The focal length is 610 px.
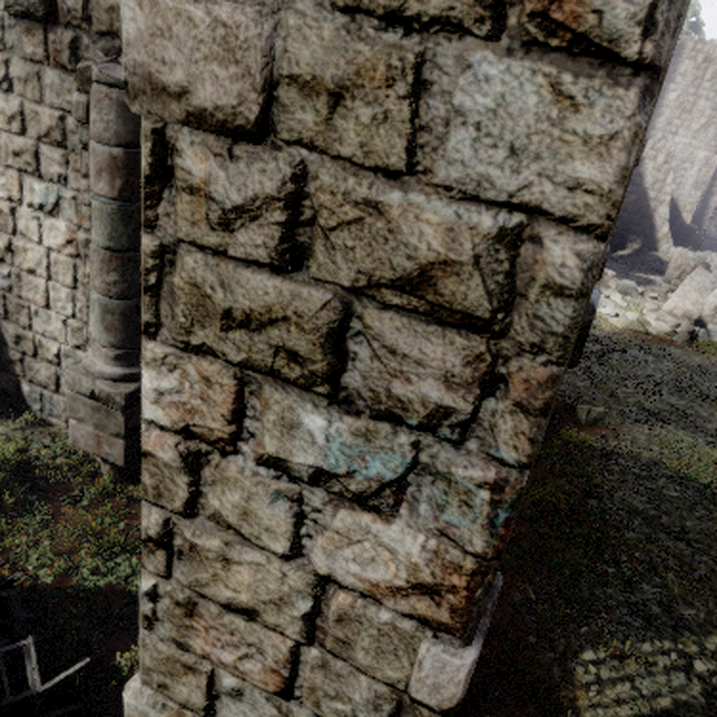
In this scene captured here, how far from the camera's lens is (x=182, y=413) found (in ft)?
6.79

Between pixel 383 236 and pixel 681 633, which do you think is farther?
pixel 681 633

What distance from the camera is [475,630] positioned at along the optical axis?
6.26 ft

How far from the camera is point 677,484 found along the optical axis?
1243 centimetres

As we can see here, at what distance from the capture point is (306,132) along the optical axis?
5.20 feet

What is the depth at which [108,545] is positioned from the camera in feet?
26.6

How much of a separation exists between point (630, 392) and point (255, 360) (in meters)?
17.0

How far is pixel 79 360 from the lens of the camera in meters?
9.70

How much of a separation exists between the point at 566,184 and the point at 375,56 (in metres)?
0.53

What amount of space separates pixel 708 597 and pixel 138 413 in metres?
9.19

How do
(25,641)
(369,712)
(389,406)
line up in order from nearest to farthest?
1. (389,406)
2. (369,712)
3. (25,641)

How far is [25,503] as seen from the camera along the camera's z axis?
8.54m

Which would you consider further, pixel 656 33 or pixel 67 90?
pixel 67 90

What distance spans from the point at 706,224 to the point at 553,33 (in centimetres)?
4532

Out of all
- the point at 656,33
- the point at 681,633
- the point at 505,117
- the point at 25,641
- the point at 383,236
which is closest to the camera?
the point at 656,33

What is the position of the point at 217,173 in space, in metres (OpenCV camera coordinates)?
(-0.38, -0.50, 1.73)

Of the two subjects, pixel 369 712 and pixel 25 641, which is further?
pixel 25 641

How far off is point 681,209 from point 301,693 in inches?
1761

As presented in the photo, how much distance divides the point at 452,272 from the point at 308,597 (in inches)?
49.8

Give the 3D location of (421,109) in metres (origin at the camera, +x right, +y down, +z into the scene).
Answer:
(0.15, -0.58, 1.45)

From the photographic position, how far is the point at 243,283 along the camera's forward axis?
1808 millimetres

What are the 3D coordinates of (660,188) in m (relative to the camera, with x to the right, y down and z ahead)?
(16.07, -8.97, 31.56)

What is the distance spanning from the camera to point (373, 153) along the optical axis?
5.02ft
